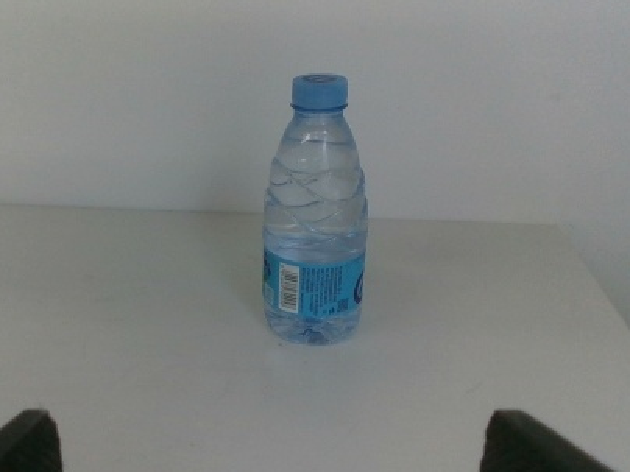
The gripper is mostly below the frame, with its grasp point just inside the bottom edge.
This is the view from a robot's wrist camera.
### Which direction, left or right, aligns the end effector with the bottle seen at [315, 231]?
Right

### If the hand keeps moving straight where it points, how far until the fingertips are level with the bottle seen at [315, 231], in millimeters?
297 millimeters

